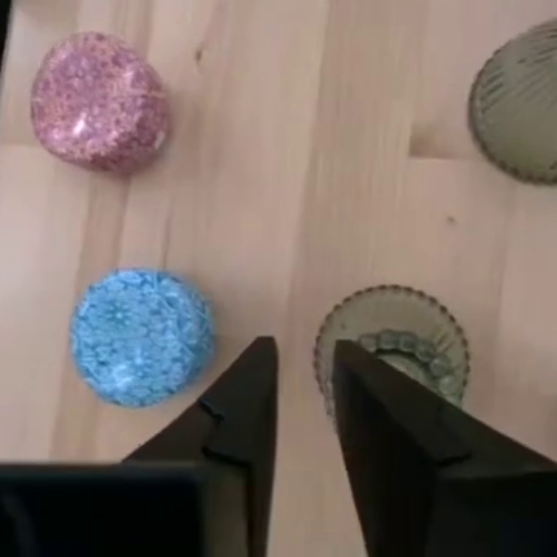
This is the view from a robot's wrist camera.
Does the right half of the photo contain more or less of the blue holder seen at column 143, row 319 than the left half?
Less
If the goal is to get the pink holder seen at column 98, row 93 nearer the photo's vertical midline, should I tap its left or right side?
Left
